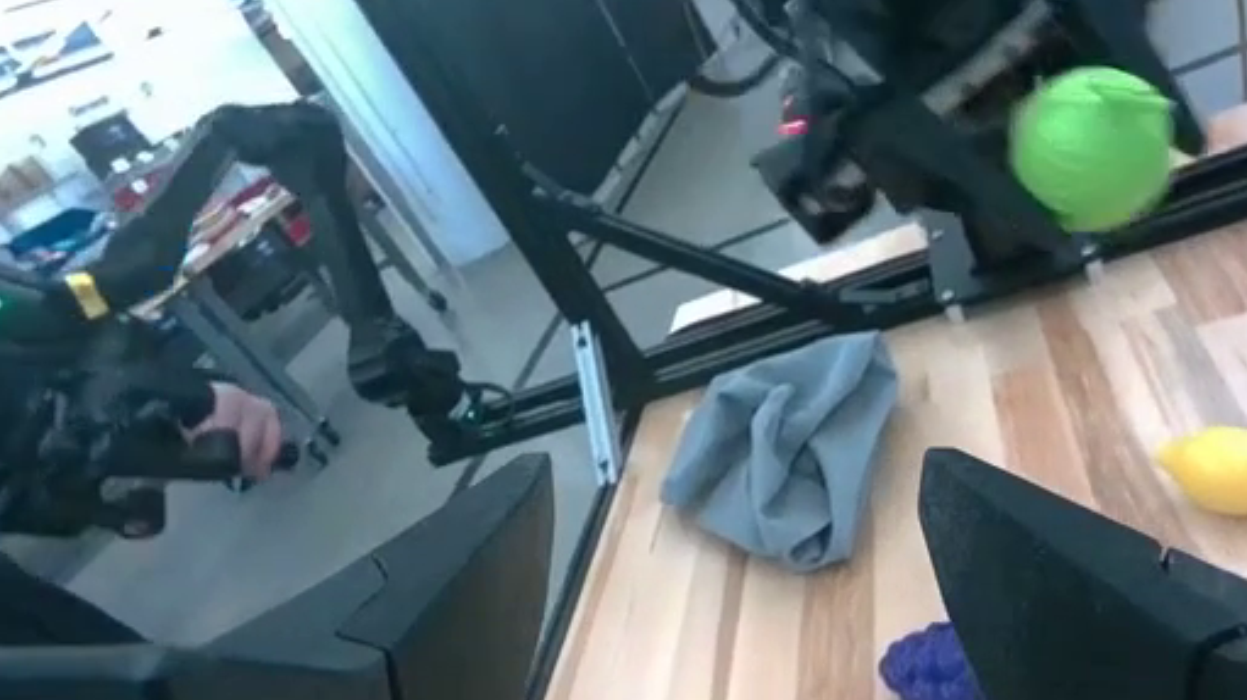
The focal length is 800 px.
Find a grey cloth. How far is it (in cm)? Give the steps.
Position in the image: (777, 447)
Edges: (746, 550), (820, 341)
Size in the image = sqrt((820 - 746)^2 + (550 - 341)^2) = 222 px
Physical size: about 16.4 cm
Distance from the camera = focal length * physical size / size in the image = 800 * 16.4 / 222 = 59.1 cm
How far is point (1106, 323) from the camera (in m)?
0.563
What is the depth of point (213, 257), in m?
3.379
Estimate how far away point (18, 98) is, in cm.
391.6
